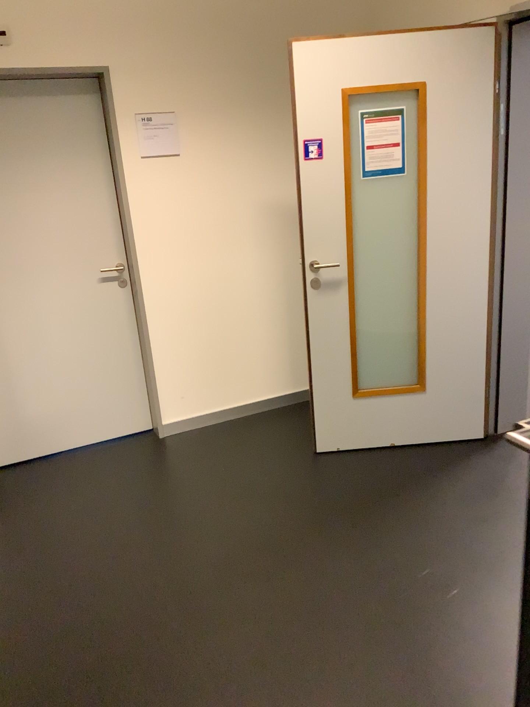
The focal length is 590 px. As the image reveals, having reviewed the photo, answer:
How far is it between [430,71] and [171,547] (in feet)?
7.70

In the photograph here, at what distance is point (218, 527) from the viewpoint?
101 inches

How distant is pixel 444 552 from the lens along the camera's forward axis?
2.26 metres

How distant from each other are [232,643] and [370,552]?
667mm

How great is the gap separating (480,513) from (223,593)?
1.13 m

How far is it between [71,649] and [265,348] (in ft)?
6.89

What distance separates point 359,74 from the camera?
2.61m

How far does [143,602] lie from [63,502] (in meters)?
0.91

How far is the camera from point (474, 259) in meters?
2.88

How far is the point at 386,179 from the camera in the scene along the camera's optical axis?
9.09 ft

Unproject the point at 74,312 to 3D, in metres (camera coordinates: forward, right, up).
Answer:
(3.25, -1.05, 0.19)

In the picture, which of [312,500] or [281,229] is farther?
[281,229]

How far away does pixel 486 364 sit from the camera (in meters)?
3.03

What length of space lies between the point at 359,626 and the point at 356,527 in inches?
22.4

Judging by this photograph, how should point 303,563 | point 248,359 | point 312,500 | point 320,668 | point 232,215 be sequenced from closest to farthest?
point 320,668
point 303,563
point 312,500
point 232,215
point 248,359

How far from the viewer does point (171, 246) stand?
3.26 metres

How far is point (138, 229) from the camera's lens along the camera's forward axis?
10.3 ft

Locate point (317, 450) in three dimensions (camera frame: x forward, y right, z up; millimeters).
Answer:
(3092, 282, -549)

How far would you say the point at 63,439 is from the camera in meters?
3.40

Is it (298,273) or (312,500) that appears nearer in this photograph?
(312,500)

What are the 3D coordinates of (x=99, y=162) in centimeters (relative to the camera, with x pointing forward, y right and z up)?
(314, -88, 98)

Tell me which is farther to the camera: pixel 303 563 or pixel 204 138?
pixel 204 138

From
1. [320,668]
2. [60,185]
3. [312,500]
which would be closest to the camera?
[320,668]
